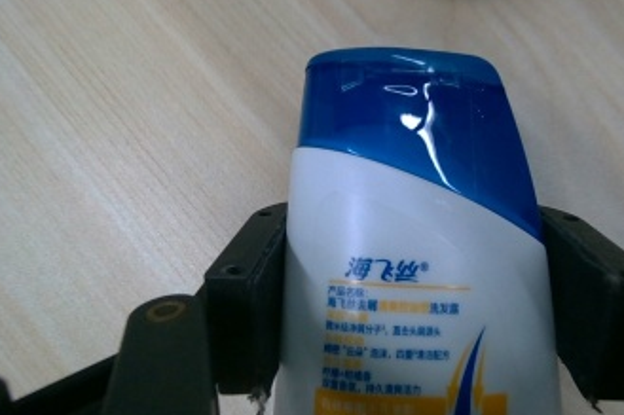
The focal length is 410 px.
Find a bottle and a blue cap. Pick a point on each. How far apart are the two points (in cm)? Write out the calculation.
Bottle: at (418, 317), depth ≈ 6.7 cm
Blue cap: at (406, 108), depth ≈ 7.3 cm
Difference in the image plane ≈ 3.5 cm
Depth difference = 7.3 - 6.7 = 0.6 cm
Total distance = √(difference in the image plane² + depth difference²) = √(3.5² + 0.6²) = 3.6 cm
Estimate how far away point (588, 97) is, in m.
0.117
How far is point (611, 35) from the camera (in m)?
0.119
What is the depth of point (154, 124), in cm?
11.6
